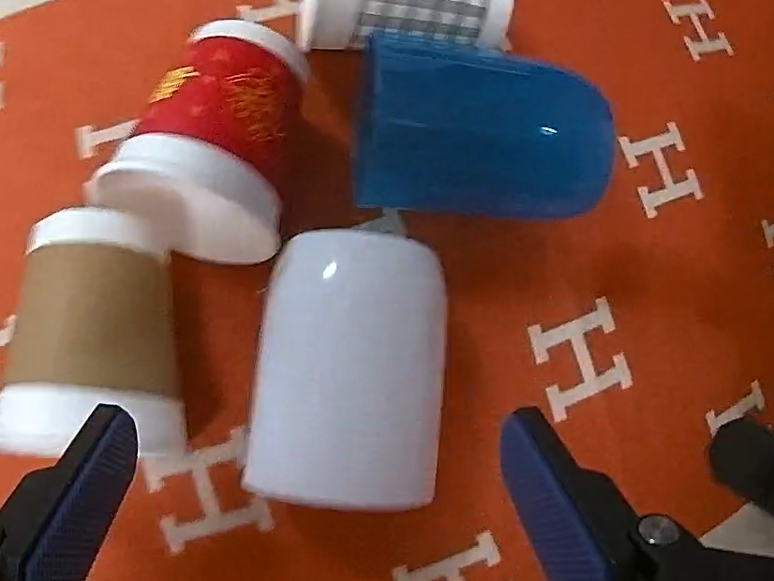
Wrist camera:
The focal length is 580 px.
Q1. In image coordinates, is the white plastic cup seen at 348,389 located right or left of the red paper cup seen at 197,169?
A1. Right

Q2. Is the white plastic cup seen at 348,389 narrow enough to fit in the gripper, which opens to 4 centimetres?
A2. No

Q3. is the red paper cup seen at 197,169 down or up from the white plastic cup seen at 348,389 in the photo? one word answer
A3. Up

